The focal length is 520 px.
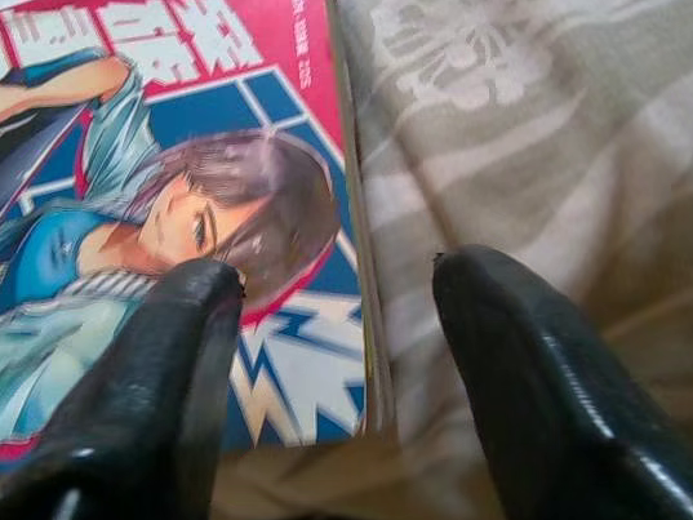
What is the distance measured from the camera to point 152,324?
68 mm

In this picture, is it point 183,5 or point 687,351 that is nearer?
point 687,351

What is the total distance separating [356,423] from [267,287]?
0.125ft

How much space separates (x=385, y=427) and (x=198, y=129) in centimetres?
9.3

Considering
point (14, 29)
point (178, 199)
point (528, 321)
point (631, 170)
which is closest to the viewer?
point (528, 321)

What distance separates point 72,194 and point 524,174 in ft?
0.391

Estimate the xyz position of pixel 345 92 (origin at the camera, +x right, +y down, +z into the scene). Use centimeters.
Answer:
(-0.1, -4.5, 14.0)

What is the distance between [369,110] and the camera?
0.446 feet

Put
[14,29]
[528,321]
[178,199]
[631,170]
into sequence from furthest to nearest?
[14,29] > [178,199] > [631,170] > [528,321]

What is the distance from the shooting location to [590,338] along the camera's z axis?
2.55 inches

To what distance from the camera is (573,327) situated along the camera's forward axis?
0.066 m

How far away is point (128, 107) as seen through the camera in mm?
150

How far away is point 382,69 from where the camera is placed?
13.9 centimetres

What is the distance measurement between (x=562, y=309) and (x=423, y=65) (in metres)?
0.089

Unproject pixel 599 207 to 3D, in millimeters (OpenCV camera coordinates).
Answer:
(56, -12, 115)

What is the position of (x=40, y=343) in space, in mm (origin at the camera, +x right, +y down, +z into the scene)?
(-77, 21, 127)

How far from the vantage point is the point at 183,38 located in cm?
15.5

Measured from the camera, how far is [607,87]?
120mm

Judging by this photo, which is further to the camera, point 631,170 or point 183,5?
point 183,5

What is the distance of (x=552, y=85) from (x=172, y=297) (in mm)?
101

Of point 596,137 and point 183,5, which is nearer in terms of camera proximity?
point 596,137

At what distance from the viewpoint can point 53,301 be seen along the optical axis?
0.430 feet

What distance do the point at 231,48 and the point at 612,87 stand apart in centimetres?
10.1
